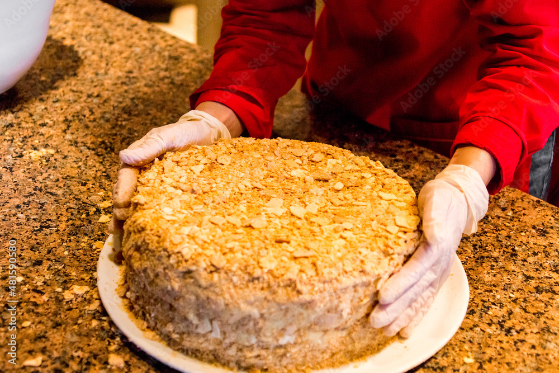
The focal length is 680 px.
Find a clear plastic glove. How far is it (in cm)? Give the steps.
Location: (435, 248)
Edges: (388, 334), (472, 169)
Apparent size = √((472 − 388)² + (334 − 169)²) = 185 px
True size ≈ 17.0 cm
Distance from the camera = focal length × true size ÷ apparent size = 680 × 17.0 ÷ 185 = 62.5 cm
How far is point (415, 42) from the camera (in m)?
0.838
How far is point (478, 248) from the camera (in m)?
0.761
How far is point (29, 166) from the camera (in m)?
0.824
